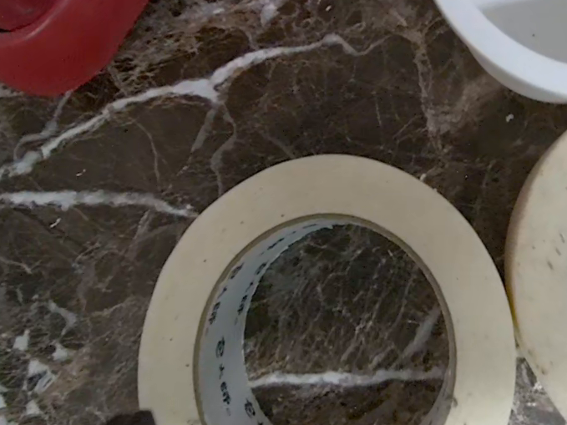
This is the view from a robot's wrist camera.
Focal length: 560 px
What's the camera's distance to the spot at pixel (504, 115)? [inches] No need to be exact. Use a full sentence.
The distance between the camera and the spot at pixel (504, 115) comes out to 8 inches.
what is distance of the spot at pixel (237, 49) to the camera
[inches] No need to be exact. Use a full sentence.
In this image, the depth of the spot at pixel (237, 49) is roughly 9 inches.
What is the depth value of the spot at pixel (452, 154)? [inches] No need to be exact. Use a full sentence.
The distance between the camera and the spot at pixel (452, 154) comes out to 8 inches.
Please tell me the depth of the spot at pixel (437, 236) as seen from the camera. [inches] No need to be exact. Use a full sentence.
The z-distance from the camera to the spot at pixel (437, 236) is 7 inches.
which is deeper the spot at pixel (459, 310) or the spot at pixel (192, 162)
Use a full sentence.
Of the spot at pixel (459, 310) and the spot at pixel (192, 162), the one with the larger depth is the spot at pixel (192, 162).
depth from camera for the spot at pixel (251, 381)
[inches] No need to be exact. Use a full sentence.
The spot at pixel (251, 381) has a depth from the camera of 9 inches.
